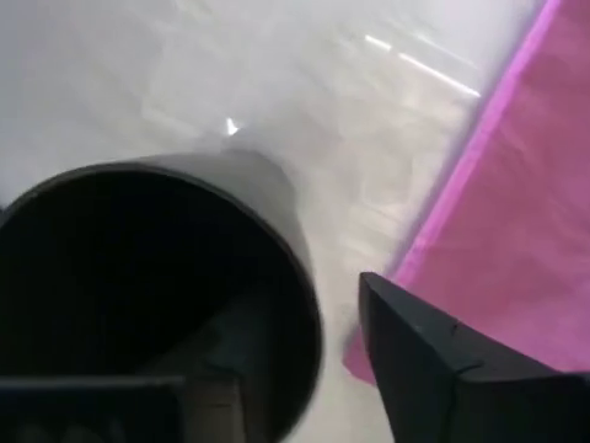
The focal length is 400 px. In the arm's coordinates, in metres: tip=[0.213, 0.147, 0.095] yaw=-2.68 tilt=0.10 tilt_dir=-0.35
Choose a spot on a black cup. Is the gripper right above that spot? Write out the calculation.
Black cup: pixel (129, 247)
Going straight down, the gripper lands at: (327, 206)
Error right in the image ≈ -0.073 m
Error up in the image ≈ -0.001 m
Image right, in the arm's axes = (cos(yaw), sin(yaw)) = (cos(-2.68), sin(-2.68)) = (-0.895, -0.445)
Image up, in the arm's axes = (-sin(yaw), cos(yaw)) = (0.445, -0.895)
Move = error right * image right + error up * image up = -0.073 * (-0.895, -0.445) + (-0.001) * (0.445, -0.895) = (0.065, 0.033) m
Goal = tip + move = (0.213, 0.147) + (0.065, 0.033) = (0.278, 0.180) m
Length of the move = sqrt(0.065^2 + 0.033^2) = 0.073 m
Lined up (within 0.02 m)? 0.073 >= 0.02, so no
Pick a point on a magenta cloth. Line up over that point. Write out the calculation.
Magenta cloth: pixel (551, 239)
Going straight down, the gripper lands at: (327, 206)
Error right in the image ≈ 0.111 m
Error up in the image ≈ -0.014 m
Image right, in the arm's axes = (cos(yaw), sin(yaw)) = (cos(-2.68), sin(-2.68)) = (-0.895, -0.445)
Image up, in the arm's axes = (-sin(yaw), cos(yaw)) = (0.445, -0.895)
Move = error right * image right + error up * image up = 0.111 * (-0.895, -0.445) + (-0.014) * (0.445, -0.895) = (-0.106, -0.037) m
Goal = tip + move = (0.213, 0.147) + (-0.106, -0.037) = (0.107, 0.110) m
Length of the move = sqrt((-0.106)^2 + (-0.037)^2) = 0.112 m
Lined up before the move (within 0.02 m)? 0.112 >= 0.02, so no
